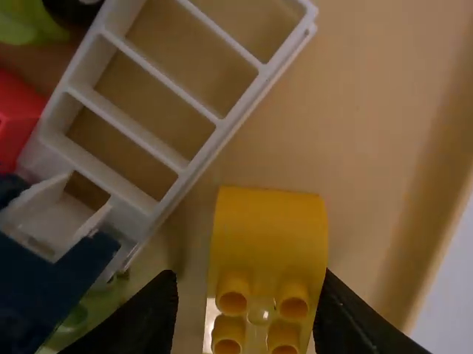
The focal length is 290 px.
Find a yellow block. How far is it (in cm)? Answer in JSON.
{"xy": [271, 229], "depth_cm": 7.6}
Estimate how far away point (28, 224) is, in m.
0.066
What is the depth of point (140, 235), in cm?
7.7
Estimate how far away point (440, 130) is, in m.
0.082
